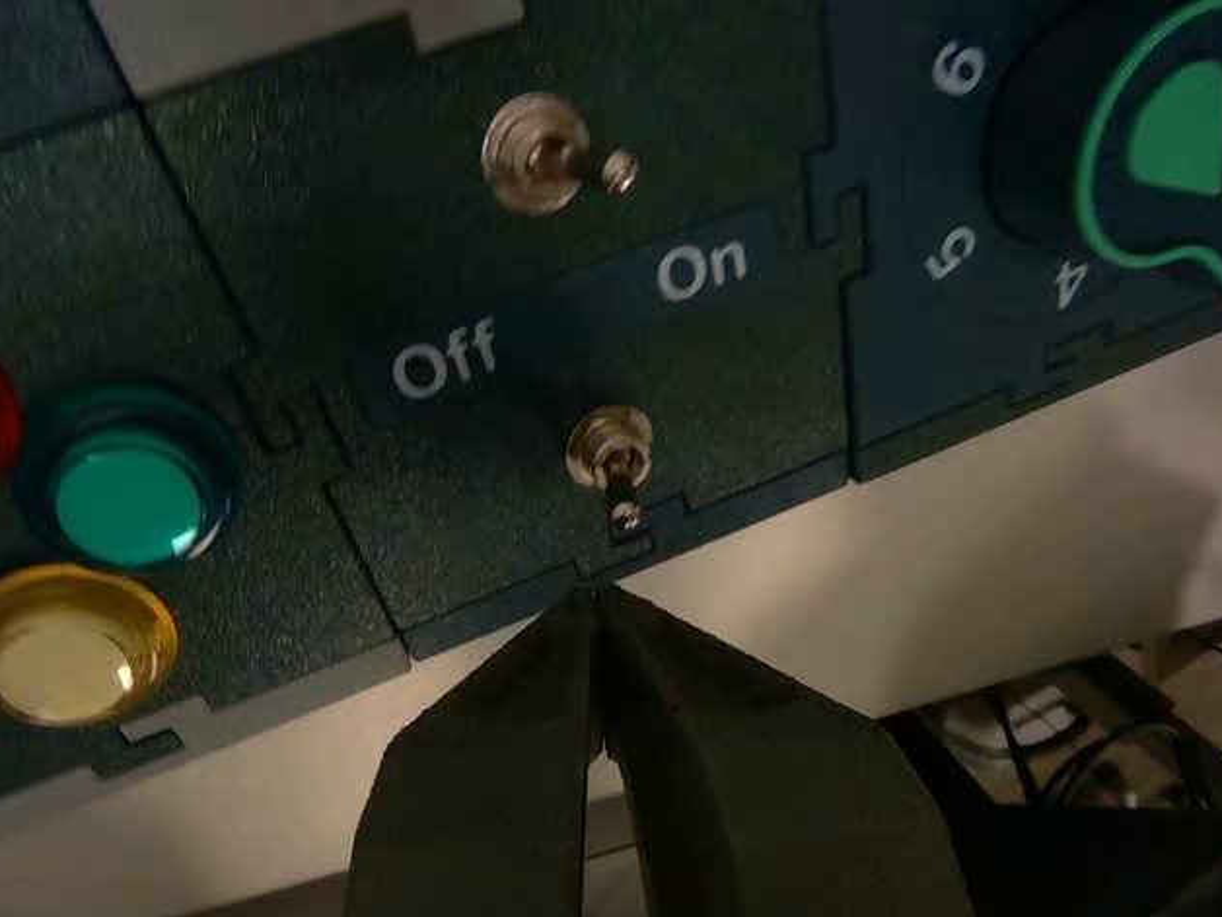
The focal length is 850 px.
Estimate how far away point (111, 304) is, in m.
0.119
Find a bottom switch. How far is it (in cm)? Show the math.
Pixel: (611, 452)
Edge pixels: (565, 453), (650, 474)
Size in pixels = sqrt((650 - 565)^2 + (474 - 453)^2) = 88 px
Real size ≈ 1.6 cm
Distance = focal length * real size / size in pixels = 850 * 1.6 / 88 = 15.5 cm
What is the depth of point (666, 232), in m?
0.139
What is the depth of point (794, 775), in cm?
7.7
